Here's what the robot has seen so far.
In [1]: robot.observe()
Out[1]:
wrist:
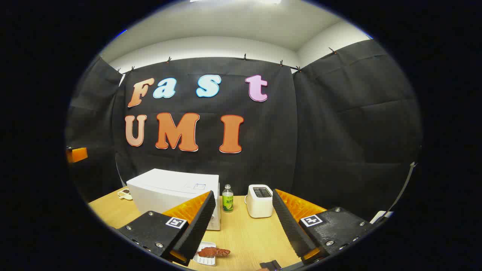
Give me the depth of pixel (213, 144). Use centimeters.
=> 87.6cm
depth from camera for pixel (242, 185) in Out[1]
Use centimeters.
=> 90.9cm
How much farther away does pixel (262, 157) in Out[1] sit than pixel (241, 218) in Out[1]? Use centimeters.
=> 42.1cm
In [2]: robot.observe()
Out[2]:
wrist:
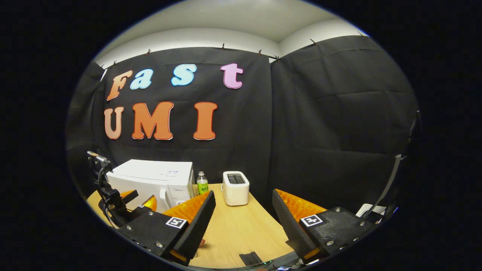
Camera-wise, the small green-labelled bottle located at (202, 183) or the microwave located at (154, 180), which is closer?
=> the microwave
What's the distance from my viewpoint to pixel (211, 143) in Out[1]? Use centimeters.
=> 87.3cm
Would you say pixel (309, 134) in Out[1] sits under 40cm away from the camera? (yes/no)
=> no
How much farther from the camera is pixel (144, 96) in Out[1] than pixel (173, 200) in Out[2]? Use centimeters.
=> 39.9cm
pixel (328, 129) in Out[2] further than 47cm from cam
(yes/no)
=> yes
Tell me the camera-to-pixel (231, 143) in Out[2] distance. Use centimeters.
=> 95.2cm
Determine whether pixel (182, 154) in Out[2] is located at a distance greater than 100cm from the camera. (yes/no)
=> no
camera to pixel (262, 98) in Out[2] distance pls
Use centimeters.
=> 100.4cm
